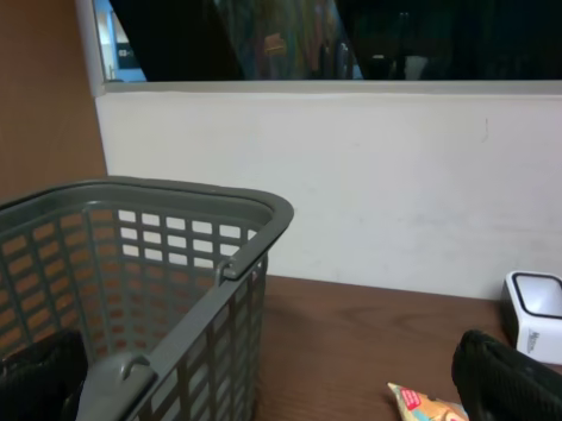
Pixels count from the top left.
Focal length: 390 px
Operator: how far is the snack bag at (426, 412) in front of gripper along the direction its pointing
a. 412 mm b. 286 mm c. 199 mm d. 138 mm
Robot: c
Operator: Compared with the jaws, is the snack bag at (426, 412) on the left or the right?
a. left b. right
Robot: b
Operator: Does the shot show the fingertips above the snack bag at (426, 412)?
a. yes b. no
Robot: a
